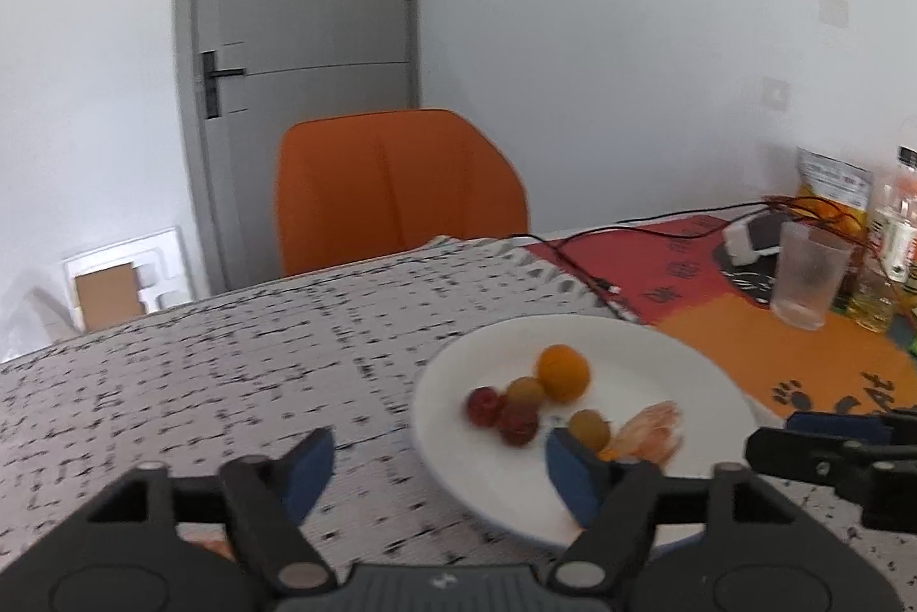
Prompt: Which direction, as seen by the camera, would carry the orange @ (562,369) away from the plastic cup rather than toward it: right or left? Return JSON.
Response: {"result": "left"}

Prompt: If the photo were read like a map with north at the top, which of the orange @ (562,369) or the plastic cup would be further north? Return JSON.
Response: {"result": "the plastic cup"}

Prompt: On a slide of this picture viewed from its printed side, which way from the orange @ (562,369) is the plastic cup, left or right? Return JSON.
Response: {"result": "right"}

